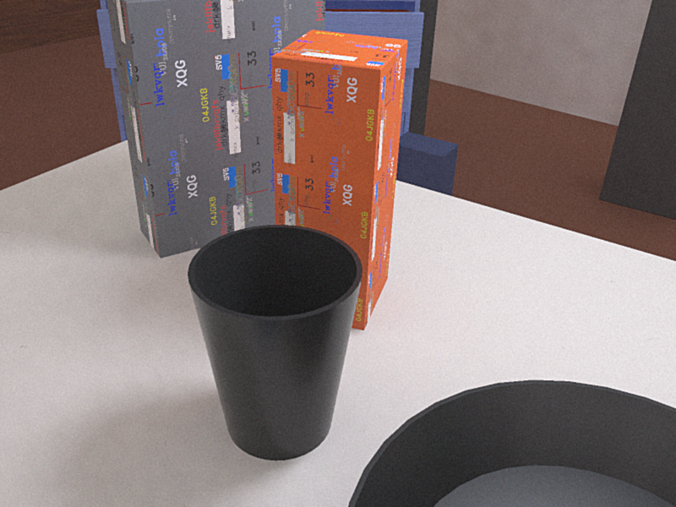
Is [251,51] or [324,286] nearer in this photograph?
[324,286]

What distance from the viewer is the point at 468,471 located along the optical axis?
367 millimetres

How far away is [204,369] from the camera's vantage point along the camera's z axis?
44.4cm

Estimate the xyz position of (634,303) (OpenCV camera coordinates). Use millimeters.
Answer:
(236, 40, 524)

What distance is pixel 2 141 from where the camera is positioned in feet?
7.684

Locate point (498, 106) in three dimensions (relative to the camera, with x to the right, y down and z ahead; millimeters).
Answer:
(692, -634, 2826)

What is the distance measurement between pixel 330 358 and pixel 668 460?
7.69 inches

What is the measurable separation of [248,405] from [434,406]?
101 mm

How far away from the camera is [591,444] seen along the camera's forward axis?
37.6 cm

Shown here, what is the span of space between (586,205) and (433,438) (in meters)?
1.862

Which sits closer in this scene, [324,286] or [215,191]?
[324,286]

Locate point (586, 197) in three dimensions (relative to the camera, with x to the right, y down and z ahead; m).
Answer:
(0.793, -0.180, 2.102)

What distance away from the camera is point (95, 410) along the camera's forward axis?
1.345 feet

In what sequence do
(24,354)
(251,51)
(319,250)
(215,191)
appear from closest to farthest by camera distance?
(319,250) < (24,354) < (251,51) < (215,191)

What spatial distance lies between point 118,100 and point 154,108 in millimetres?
1327

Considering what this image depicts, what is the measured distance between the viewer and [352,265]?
0.360m

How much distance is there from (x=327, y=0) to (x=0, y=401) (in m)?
1.639

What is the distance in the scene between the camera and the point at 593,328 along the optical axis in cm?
49.6

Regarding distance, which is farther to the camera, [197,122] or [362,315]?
[197,122]

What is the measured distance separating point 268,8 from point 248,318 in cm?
29.4

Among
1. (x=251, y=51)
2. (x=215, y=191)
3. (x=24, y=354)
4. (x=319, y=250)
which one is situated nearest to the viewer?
(x=319, y=250)

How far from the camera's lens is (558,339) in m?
0.483

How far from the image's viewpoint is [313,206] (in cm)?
44.3
